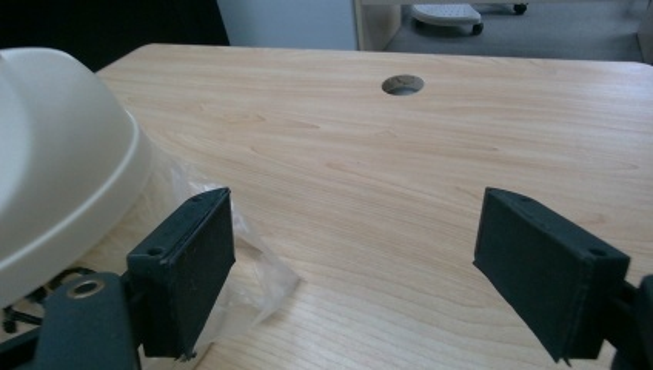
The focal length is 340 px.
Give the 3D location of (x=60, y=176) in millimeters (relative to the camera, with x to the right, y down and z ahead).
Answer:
(-90, -3, 113)

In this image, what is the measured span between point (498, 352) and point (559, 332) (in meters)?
0.14

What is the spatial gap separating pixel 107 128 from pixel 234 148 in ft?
0.74

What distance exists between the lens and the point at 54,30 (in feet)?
3.92

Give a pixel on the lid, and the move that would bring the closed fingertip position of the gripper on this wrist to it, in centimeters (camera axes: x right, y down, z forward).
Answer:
[62,154], offset (-9.9, -1.7, 0.1)

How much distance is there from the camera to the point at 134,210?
0.14m

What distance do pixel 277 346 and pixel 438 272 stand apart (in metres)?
0.11

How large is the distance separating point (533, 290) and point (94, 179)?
0.14m

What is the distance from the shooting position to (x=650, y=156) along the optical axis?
0.852 feet

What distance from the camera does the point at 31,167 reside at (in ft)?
0.35

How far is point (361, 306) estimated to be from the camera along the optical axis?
0.698 ft

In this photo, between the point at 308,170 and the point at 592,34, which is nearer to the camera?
the point at 308,170

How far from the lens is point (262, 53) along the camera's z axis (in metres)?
0.54

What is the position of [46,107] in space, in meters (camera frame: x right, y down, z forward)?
(-0.095, -0.026, 0.113)

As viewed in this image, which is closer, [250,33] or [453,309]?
[453,309]

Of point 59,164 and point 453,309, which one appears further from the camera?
point 453,309

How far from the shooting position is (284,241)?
25.9 cm

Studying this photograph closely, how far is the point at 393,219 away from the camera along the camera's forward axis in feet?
0.84

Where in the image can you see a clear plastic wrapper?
(245,262)
